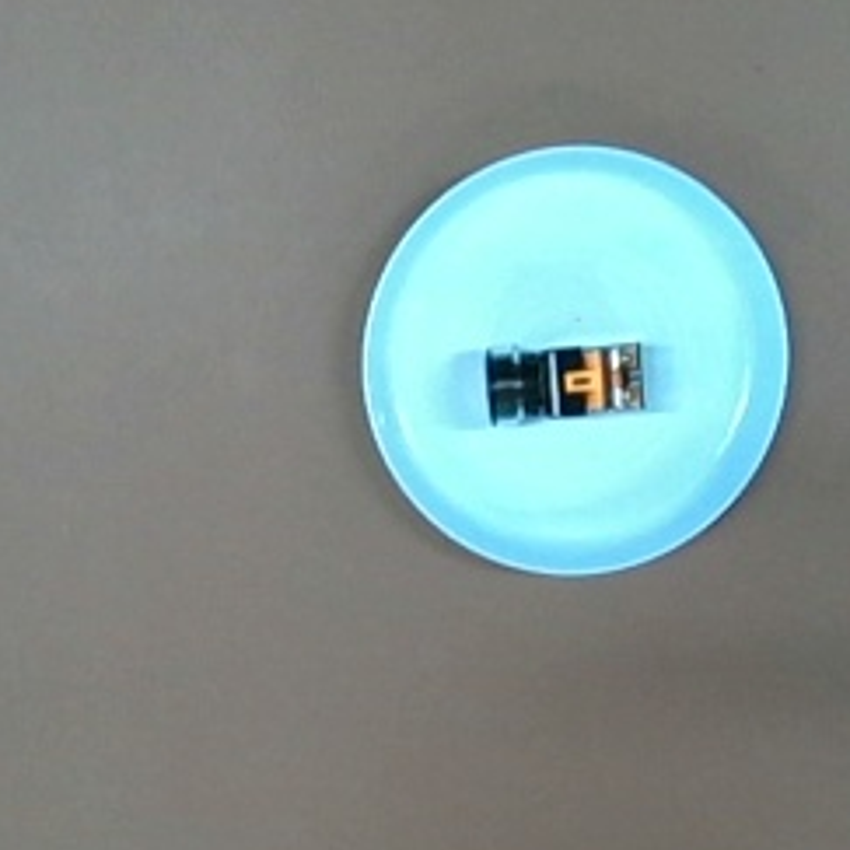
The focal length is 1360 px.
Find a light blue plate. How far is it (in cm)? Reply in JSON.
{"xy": [557, 246], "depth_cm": 59.3}
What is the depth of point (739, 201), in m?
0.595
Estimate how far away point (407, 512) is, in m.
0.626
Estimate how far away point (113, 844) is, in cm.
66.2
